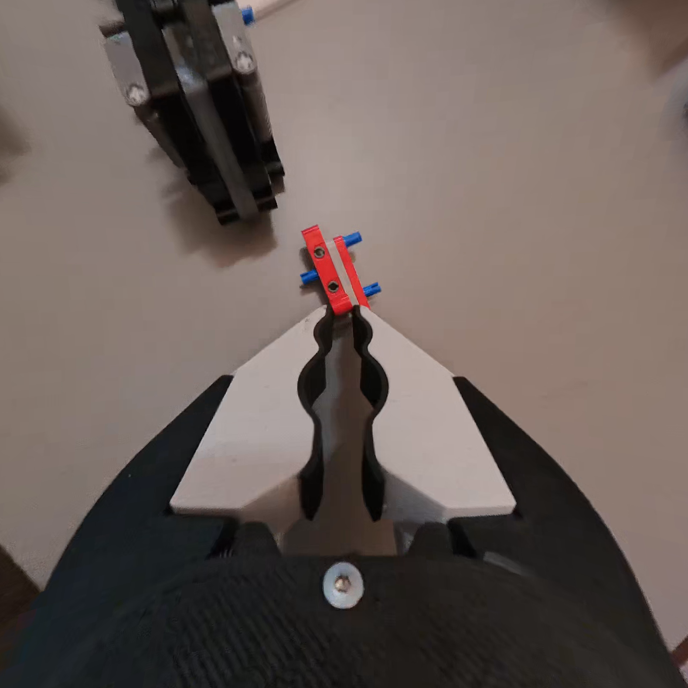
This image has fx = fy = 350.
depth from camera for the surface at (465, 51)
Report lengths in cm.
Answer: About 17.6 cm from the camera.
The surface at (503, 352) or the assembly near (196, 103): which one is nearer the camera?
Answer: The nearer one is the assembly near (196, 103).
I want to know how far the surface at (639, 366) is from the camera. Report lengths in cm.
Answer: About 19.2 cm from the camera.
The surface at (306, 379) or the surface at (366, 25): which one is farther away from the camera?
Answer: The surface at (366, 25) sits farther back.
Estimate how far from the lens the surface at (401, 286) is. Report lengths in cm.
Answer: The surface at (401, 286) sits about 17.4 cm away.
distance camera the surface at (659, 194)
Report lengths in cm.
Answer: The surface at (659, 194) sits about 19.2 cm away.
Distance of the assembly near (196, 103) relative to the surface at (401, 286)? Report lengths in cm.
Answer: Best guess: 11.0 cm.
